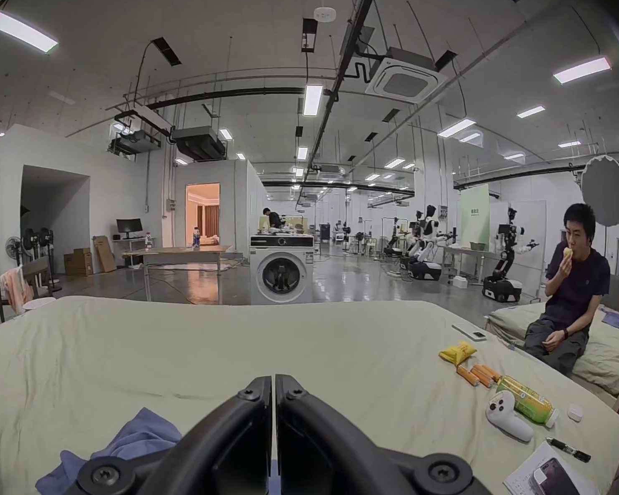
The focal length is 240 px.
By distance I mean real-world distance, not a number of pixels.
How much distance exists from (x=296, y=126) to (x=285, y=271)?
26.321 feet

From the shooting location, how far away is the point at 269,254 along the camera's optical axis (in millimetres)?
2106

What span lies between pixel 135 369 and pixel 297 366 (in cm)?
40.3

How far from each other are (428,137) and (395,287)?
208.15 inches

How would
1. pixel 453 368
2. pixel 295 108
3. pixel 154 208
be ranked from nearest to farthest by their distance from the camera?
1. pixel 453 368
2. pixel 154 208
3. pixel 295 108

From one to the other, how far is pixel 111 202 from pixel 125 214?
623mm

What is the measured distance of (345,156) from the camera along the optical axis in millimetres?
9037

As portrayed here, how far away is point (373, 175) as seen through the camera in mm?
8477

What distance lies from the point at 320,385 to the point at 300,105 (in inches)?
334.26

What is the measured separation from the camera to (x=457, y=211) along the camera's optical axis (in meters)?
6.494

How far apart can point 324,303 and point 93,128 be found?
9164 mm

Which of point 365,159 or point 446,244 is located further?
point 365,159

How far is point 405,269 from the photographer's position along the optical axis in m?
5.699

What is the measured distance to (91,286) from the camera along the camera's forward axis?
2.929 meters

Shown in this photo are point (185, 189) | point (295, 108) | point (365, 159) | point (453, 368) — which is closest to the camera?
point (453, 368)

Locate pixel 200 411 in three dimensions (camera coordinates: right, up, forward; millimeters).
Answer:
(-191, -298, 327)

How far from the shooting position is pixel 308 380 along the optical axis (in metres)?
0.469

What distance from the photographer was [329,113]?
16.080 feet

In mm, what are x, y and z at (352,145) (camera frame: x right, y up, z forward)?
(1786, 4098, 9024)

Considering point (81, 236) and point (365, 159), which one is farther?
point (365, 159)

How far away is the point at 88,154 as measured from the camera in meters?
3.521

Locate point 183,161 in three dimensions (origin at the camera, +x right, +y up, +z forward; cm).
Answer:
(-382.5, 279.7, 641.0)

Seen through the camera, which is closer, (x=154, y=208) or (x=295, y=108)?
(x=154, y=208)
